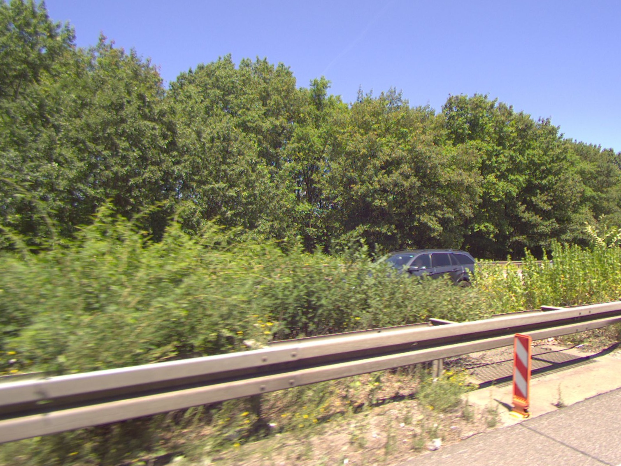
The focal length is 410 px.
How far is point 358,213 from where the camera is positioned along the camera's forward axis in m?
43.0

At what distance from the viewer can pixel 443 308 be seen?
163 inches

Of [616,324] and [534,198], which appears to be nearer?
[616,324]

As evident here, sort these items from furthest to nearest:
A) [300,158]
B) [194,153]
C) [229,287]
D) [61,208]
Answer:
[300,158]
[194,153]
[61,208]
[229,287]

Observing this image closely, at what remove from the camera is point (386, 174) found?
3775cm

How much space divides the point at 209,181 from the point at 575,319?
29.3 m

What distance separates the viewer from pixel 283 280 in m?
4.11

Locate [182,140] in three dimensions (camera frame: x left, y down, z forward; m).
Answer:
(8.00, -5.55, 26.04)

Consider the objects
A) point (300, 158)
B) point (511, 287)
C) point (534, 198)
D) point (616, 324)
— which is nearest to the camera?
point (616, 324)

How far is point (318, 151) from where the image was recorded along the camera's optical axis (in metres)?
43.8

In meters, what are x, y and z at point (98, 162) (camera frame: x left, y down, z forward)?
(11.19, -3.58, 22.22)

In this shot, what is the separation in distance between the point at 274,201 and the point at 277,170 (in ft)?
21.2

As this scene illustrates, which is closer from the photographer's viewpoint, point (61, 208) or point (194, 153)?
point (61, 208)

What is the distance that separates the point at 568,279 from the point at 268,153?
37.3 meters

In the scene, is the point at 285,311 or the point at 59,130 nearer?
the point at 285,311

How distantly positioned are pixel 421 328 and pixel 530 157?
198 feet

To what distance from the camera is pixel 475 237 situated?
164ft

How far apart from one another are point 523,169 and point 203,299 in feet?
181

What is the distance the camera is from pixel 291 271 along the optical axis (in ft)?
15.1

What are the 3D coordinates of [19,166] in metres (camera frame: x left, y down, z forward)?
(15.22, -3.36, 22.23)

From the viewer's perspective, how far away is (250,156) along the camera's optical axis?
98.4 ft

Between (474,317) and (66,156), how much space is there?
23.2 m

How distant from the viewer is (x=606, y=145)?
75.6 metres
